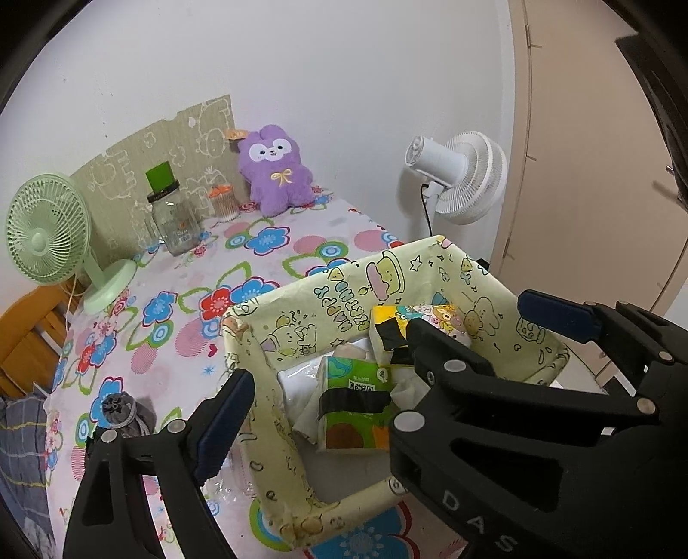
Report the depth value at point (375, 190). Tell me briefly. 747 mm.
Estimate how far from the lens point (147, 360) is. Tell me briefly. 270 mm.
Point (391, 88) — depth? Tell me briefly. I'd say 553 mm.
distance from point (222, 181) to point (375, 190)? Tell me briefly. ~441 mm
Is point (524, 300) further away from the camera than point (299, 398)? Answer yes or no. no
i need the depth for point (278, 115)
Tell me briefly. It's 492 mm away.
